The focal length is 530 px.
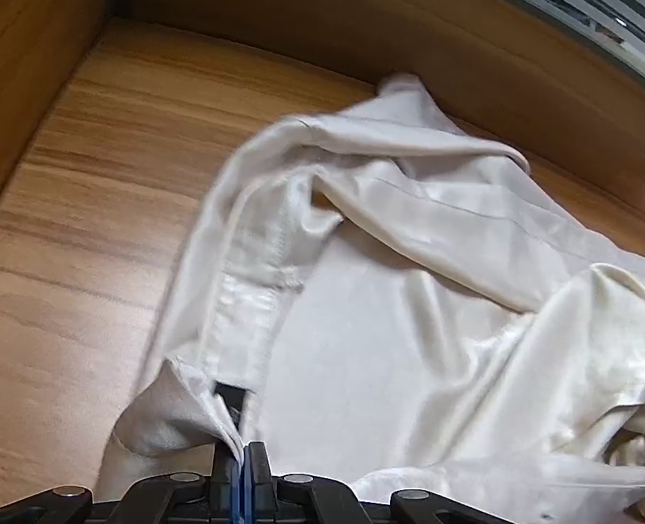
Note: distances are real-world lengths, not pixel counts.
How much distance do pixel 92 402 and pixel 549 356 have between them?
254mm

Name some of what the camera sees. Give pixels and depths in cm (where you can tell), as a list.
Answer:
- small black label [232, 399]
- wood-grain tabletop [75, 258]: 24.1 cm
- crumpled cream-white satin-looking garment [422, 328]: 27.6 cm

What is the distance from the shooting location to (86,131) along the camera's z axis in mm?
286

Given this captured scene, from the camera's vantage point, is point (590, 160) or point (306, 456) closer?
point (306, 456)

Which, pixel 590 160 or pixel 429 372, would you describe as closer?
pixel 429 372

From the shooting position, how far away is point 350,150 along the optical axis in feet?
1.070

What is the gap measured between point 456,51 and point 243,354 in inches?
11.93

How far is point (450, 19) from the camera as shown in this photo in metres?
0.375

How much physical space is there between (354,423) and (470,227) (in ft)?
0.501

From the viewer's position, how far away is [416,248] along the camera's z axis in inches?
11.56

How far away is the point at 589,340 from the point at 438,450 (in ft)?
0.439

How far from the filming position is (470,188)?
0.352m

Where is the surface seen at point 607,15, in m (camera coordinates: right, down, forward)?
(0.245, -0.212, 0.362)

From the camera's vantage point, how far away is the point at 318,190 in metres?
0.301

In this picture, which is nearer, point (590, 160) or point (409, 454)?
point (409, 454)

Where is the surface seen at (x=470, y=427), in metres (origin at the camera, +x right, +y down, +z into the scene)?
(0.078, 0.083, 0.256)

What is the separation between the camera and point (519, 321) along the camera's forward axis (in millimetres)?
304

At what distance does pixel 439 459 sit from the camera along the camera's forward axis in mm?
245
